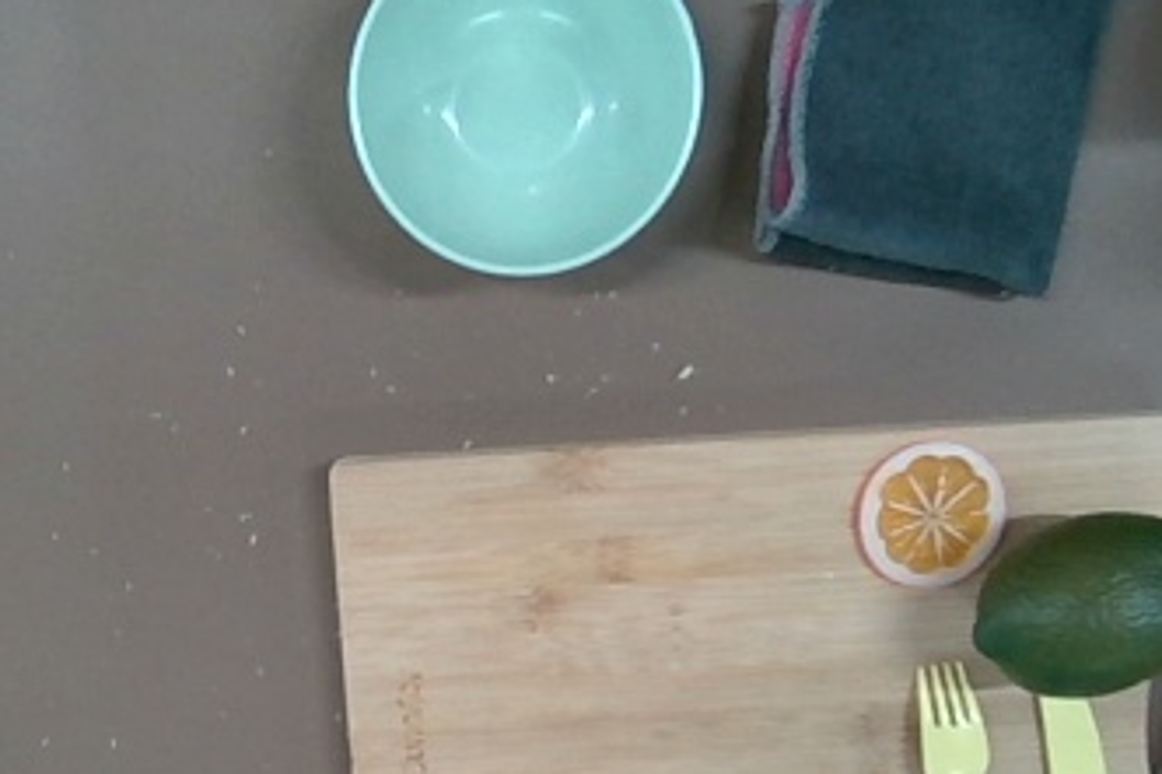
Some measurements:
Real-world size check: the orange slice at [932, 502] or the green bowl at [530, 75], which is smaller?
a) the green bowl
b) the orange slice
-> b
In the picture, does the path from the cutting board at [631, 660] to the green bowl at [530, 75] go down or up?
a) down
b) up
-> b
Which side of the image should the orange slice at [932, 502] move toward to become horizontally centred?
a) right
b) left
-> b
